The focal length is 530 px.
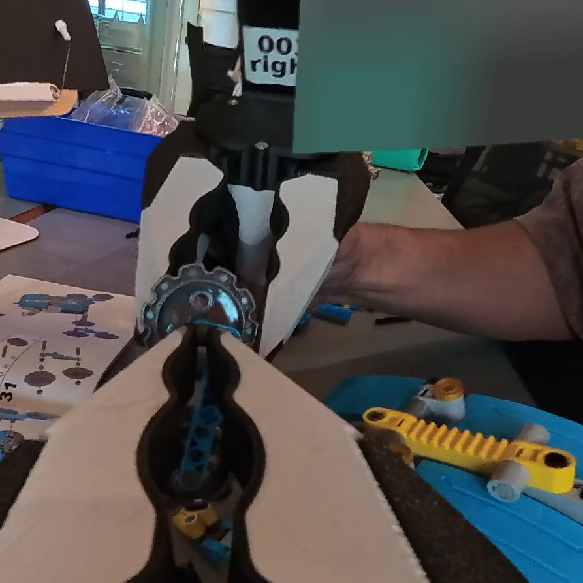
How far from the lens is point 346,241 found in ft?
1.18

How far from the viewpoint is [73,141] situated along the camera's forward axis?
0.60m

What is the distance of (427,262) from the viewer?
39.0 cm

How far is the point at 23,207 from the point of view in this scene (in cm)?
61.0

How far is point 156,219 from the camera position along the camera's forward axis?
21.4 centimetres

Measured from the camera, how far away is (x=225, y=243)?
0.27 metres

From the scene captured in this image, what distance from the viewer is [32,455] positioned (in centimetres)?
8.1

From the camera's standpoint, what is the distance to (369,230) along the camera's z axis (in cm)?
37.6

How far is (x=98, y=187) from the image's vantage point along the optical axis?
2.050 ft
